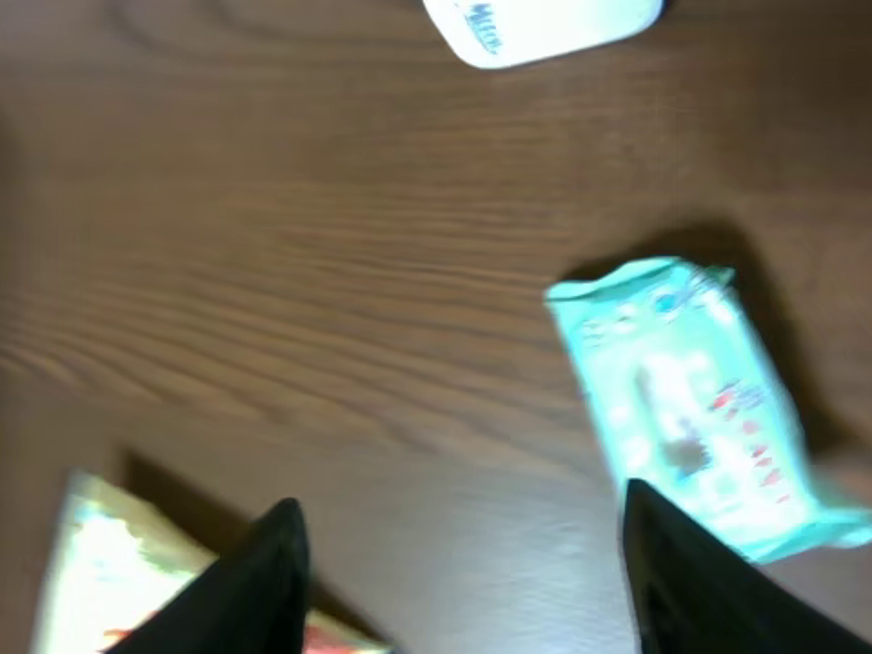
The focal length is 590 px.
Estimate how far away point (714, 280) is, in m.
0.206
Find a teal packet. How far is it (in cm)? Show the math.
Location: (693, 409)
Opposite edges: (609, 275), (782, 556)
Apparent size = √((782 - 609)² + (556 - 275)²) = 330 px
Physical size ≈ 11.6 cm
Distance = focal length × physical size / apparent size = 590 × 11.6 / 330 = 20.7 cm
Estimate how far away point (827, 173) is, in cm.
22.4
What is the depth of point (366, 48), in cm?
31.0
